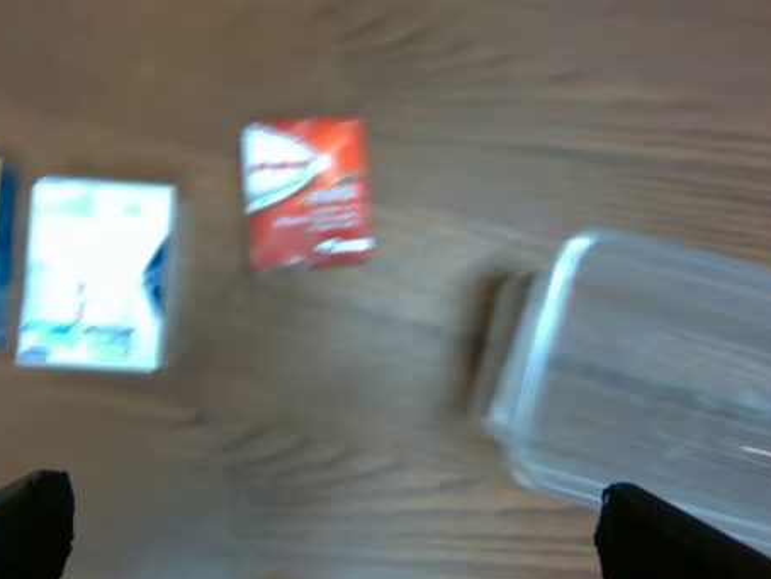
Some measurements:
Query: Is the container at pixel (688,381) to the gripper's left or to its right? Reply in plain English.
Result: Relative to my fingers, the container at pixel (688,381) is on my right.
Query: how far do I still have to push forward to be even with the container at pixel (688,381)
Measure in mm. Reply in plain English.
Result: Depth-wise, along the approach, the container at pixel (688,381) lies in front of the fingers by 235 mm.
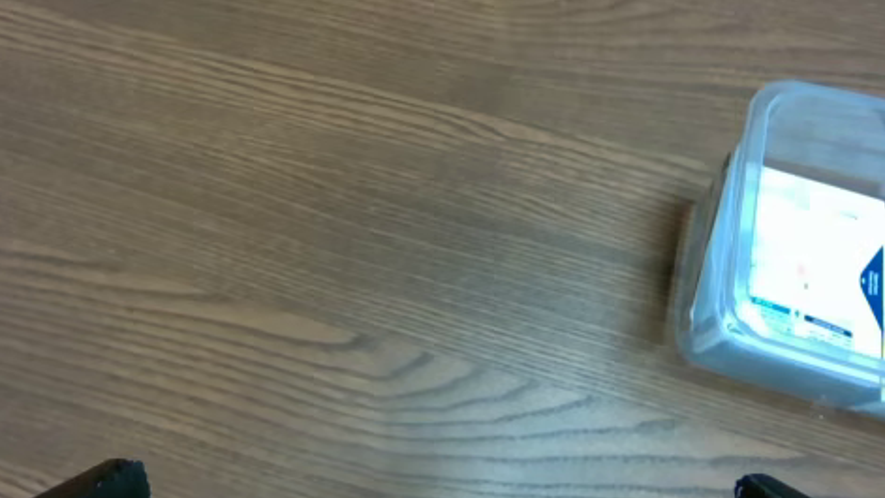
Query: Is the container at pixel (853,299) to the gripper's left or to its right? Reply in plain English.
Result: Relative to my fingers, the container is on my right.
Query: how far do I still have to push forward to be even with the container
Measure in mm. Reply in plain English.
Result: Depth-wise, along the approach, the container lies in front of the fingers by 206 mm.
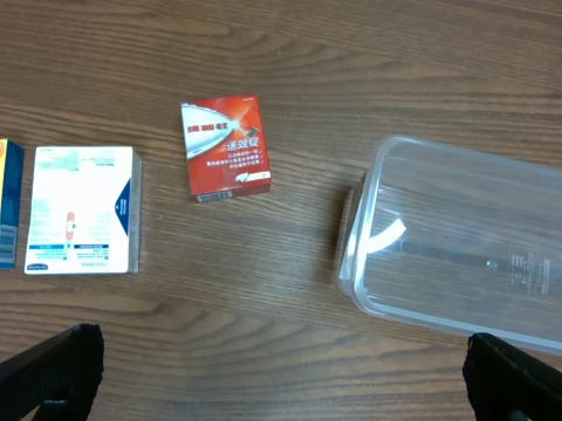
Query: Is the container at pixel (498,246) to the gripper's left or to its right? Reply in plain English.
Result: Relative to my fingers, the container at pixel (498,246) is on my right.
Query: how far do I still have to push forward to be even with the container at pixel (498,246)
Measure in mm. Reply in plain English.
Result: Depth-wise, along the approach, the container at pixel (498,246) lies in front of the fingers by 251 mm.
